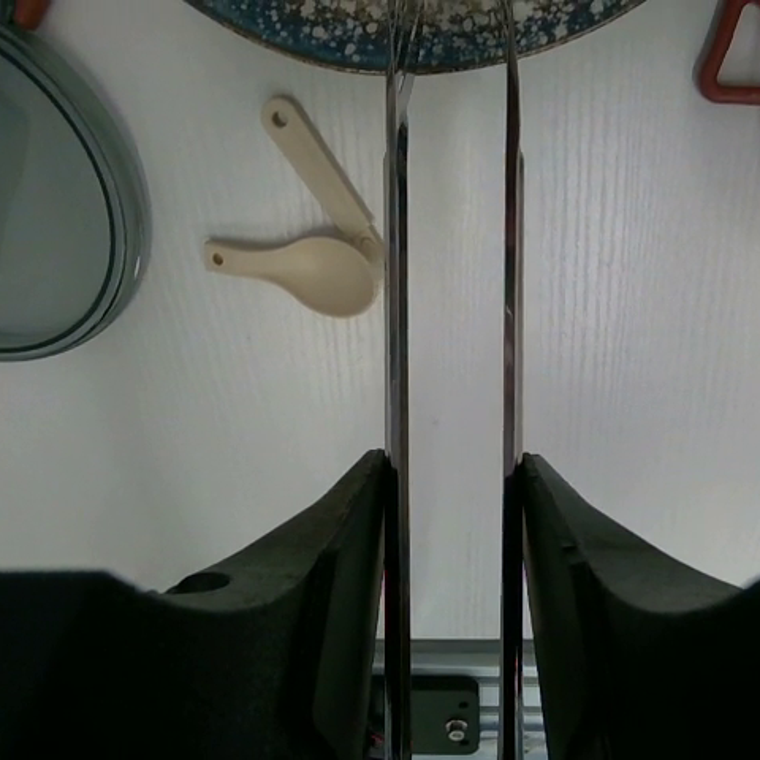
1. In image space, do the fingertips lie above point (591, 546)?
yes
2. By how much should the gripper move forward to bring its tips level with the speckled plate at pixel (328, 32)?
about 14.5 centimeters
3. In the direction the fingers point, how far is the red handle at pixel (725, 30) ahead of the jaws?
about 15.4 centimeters
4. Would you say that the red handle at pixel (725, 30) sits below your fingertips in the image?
no
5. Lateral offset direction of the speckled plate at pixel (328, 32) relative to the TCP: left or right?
left
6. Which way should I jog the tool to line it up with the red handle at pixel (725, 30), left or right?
right
